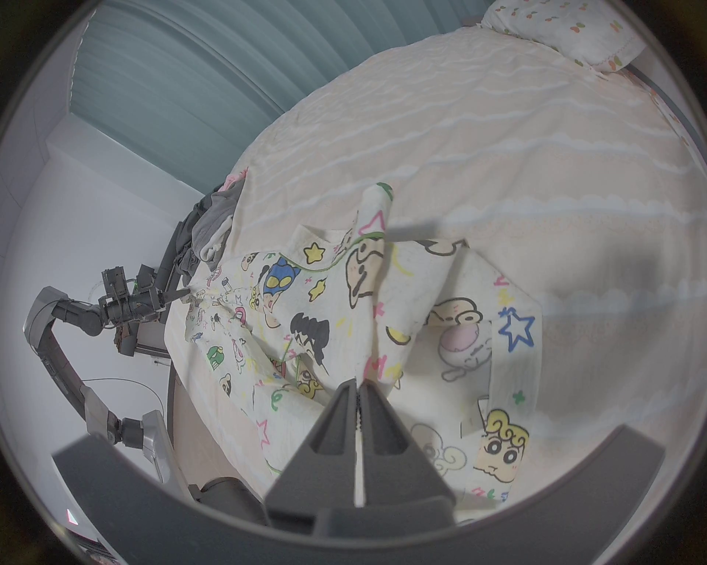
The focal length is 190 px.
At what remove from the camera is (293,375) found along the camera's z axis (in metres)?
0.17

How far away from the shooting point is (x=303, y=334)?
118 mm

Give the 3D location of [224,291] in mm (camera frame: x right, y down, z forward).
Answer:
(-235, 15, 307)

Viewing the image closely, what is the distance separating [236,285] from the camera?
11.31 inches

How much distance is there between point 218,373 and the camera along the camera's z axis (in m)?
0.24

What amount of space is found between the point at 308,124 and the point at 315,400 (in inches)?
26.60

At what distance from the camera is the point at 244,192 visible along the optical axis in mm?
520

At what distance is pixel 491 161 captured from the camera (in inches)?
5.17

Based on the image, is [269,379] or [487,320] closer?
[487,320]

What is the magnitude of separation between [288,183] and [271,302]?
28.1 cm

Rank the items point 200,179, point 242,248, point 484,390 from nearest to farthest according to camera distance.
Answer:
point 484,390 → point 242,248 → point 200,179

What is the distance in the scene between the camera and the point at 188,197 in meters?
1.77

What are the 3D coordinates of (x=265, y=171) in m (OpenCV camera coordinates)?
(-0.267, -0.343, 0.501)

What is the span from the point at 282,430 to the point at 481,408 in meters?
0.14

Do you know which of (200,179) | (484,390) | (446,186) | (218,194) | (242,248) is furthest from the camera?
(200,179)

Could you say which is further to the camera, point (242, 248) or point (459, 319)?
point (242, 248)

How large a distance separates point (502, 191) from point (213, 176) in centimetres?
255.8

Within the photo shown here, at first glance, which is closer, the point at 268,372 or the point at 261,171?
the point at 268,372

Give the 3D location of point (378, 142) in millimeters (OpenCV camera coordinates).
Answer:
(37, -200, 233)

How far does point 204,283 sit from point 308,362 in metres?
0.34

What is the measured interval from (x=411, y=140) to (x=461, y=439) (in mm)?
299

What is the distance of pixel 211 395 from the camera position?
26.4cm

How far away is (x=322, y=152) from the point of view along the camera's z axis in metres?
0.32
